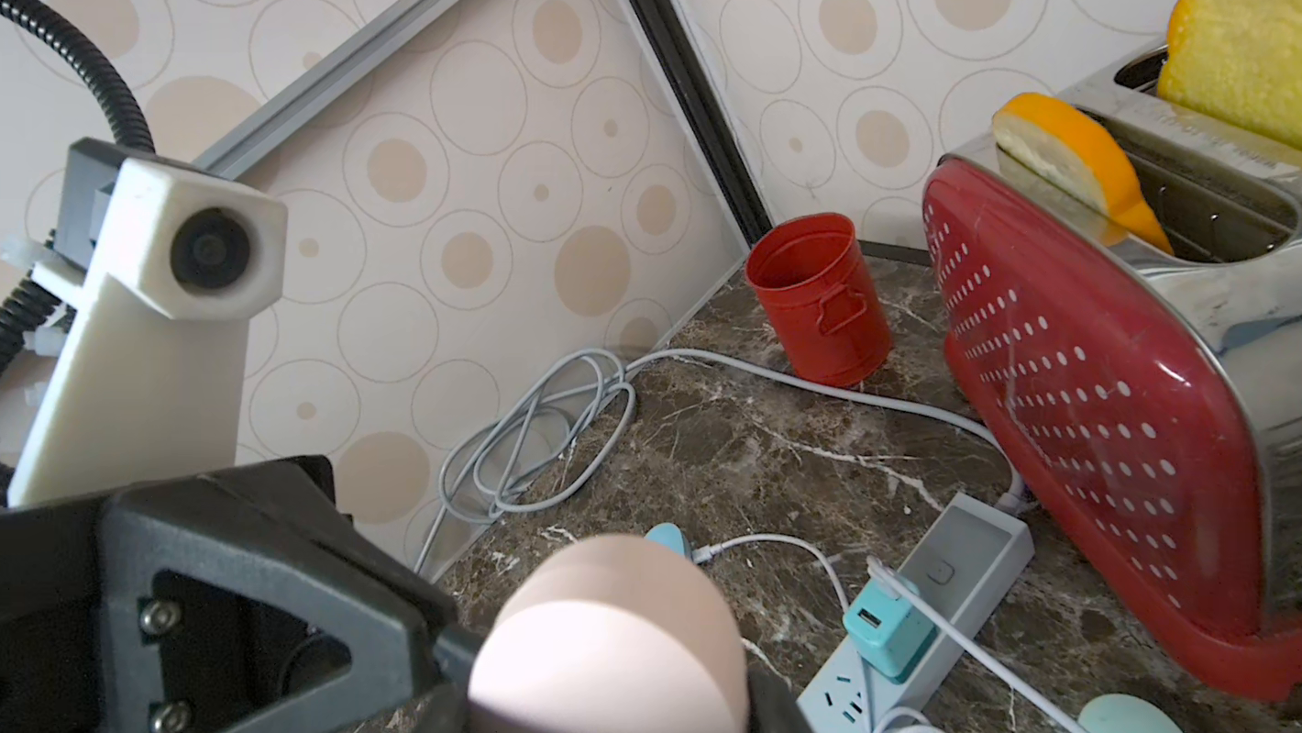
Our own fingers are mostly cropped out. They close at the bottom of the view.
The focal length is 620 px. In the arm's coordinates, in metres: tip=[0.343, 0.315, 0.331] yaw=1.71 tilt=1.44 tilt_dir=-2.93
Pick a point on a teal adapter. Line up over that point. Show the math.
Teal adapter: pixel (889, 633)
Going straight down, the gripper lands at: (613, 715)
Error right in the image: about 0.026 m
Error up in the image: about 0.140 m
Image right, in the arm's axes = (cos(yaw), sin(yaw)) = (cos(1.71), sin(1.71)) = (-0.139, 0.990)
Image up, in the arm's axes = (-sin(yaw), cos(yaw)) = (-0.990, -0.139)
Move = error right * image right + error up * image up = 0.026 * (-0.139, 0.990) + 0.140 * (-0.990, -0.139) = (-0.142, 0.006) m
New position = tip + move = (0.343, 0.315) + (-0.142, 0.006) = (0.201, 0.321) m
Length of the move = sqrt((-0.142)^2 + 0.006^2) = 0.142 m
Lined up to begin with (within 0.02 m)? 0.142 >= 0.02, so no
